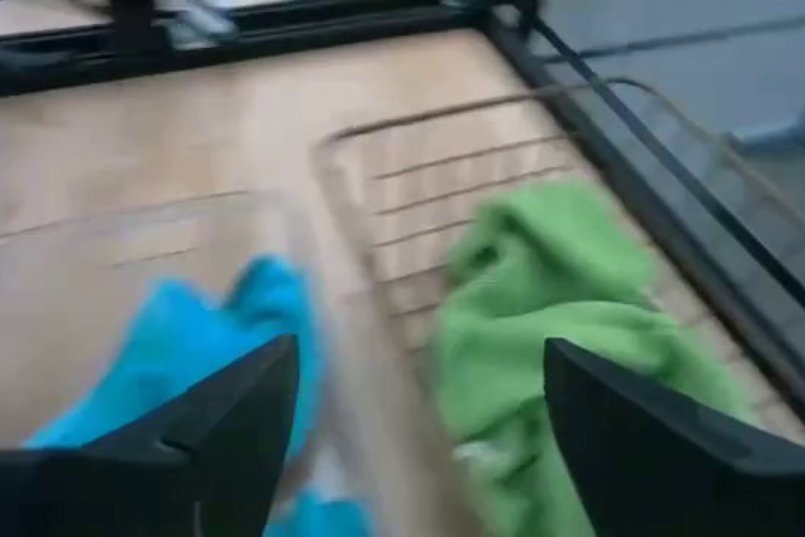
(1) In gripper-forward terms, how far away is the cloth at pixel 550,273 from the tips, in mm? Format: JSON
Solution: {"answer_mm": 171}
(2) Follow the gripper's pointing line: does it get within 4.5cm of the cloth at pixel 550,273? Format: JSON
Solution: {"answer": false}
